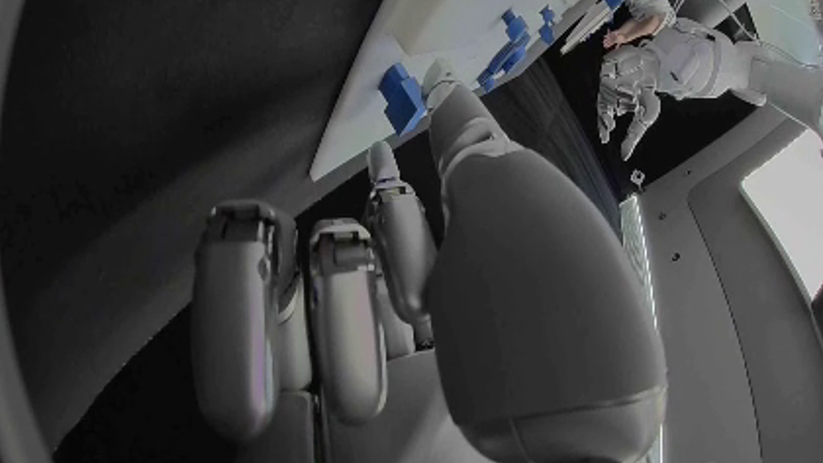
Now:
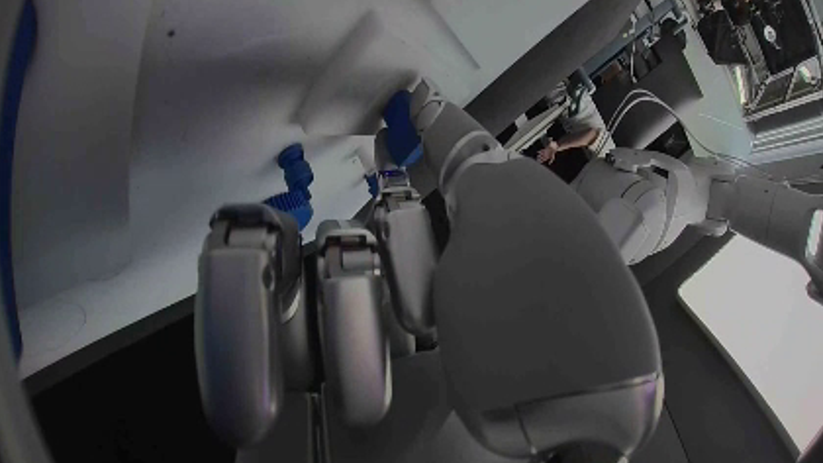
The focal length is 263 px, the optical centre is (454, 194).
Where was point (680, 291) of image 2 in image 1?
[744, 183]
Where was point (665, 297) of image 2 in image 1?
[729, 185]
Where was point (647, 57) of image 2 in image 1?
out of view
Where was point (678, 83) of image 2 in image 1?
out of view
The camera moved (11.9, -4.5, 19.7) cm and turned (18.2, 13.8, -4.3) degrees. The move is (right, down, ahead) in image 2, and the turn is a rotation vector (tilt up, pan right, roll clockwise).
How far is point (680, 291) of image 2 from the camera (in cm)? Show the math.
Same point in image 1: (744, 183)
Lens distortion: too large to triangulate
Depth ≈ 181.1 cm
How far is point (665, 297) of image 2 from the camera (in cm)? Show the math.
Same point in image 1: (729, 185)
Lens distortion: too large to triangulate
Depth ≈ 192.3 cm
